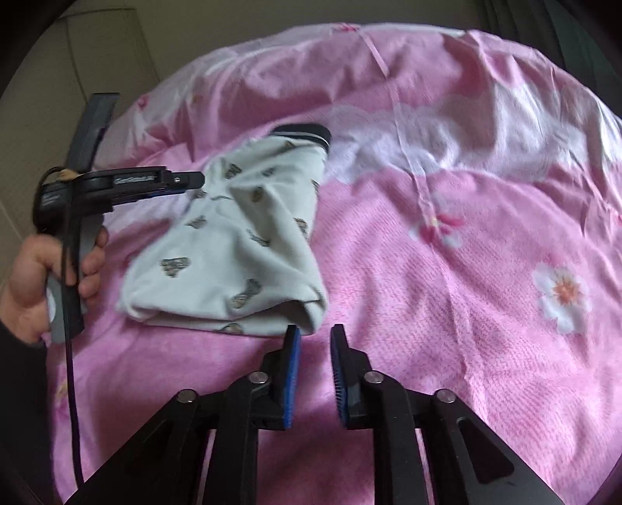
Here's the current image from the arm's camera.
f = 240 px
Would you say the spot at (306, 169) or the spot at (214, 343) is farther from the camera?
A. the spot at (214, 343)
B. the spot at (306, 169)

B

I want to know how far the spot at (175, 152) is from the spot at (214, 343).
A. 95.7 cm
B. 67.5 cm
C. 47.6 cm

C

Compared with the spot at (175, 152), is the spot at (372, 298) closer to the camera?
A. No
B. Yes

B

How far does the camera sit from the spot at (397, 298)?
A. 13.3 cm
B. 24.0 cm

A

What distance is there between the spot at (190, 129) and the spot at (325, 337)?
A. 27.4 cm
B. 8.2 cm
C. 14.9 cm
D. 50.1 cm

D

